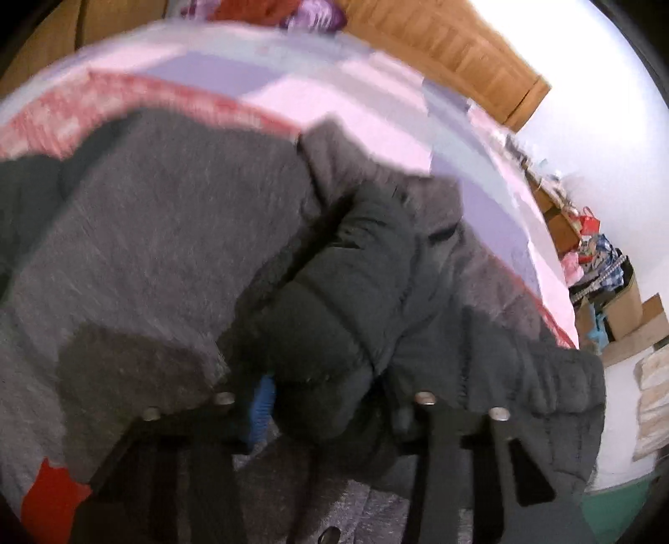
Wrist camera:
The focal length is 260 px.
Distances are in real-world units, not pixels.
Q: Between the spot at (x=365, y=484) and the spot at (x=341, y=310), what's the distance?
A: I'd say 3.7 inches.
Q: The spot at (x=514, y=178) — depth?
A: It's roughly 27.0 inches from the lens.
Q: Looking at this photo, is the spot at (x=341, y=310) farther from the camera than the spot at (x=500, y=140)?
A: no
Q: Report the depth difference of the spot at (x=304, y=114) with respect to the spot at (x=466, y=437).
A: Estimated 8.1 inches.
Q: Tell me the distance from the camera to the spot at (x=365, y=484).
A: The camera is 4.1 inches from the spot at (x=365, y=484).
